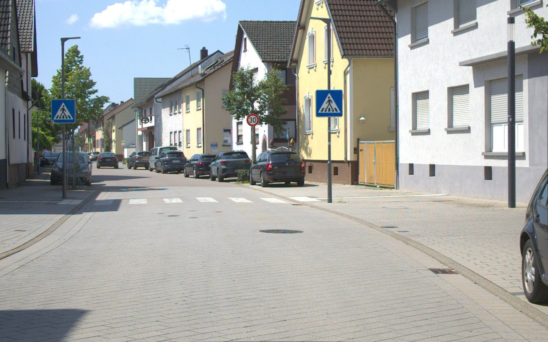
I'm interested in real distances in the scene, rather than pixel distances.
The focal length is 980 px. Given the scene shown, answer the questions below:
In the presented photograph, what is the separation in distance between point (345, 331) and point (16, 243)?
29.7 ft

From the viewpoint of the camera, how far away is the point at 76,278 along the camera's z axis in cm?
1141

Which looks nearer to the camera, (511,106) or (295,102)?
(511,106)

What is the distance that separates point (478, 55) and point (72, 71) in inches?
698

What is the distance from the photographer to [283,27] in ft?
185

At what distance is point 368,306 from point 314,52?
3617 cm

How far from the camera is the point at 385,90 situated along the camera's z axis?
1544 inches

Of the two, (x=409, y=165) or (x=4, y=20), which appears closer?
(x=409, y=165)

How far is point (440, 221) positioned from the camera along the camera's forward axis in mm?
19441

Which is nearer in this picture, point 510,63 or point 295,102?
point 510,63

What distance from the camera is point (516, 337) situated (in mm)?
7962

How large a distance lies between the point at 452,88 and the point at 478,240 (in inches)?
600

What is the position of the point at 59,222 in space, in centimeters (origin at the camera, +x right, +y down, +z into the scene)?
(-439, 112, 2017)

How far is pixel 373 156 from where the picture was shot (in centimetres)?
3851

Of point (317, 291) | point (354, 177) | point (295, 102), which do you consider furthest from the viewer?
point (295, 102)

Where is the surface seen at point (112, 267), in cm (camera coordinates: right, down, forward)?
(-203, 127, 1243)

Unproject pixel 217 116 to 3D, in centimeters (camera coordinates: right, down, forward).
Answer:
(-392, -363, 7057)

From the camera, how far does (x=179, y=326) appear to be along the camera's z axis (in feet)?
27.0

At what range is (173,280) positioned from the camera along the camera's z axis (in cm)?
1107

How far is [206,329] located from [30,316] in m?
1.82

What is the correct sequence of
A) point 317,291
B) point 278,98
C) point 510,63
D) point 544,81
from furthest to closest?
point 278,98
point 510,63
point 544,81
point 317,291

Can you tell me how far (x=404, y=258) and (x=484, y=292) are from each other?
9.66 feet

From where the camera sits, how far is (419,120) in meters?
33.3
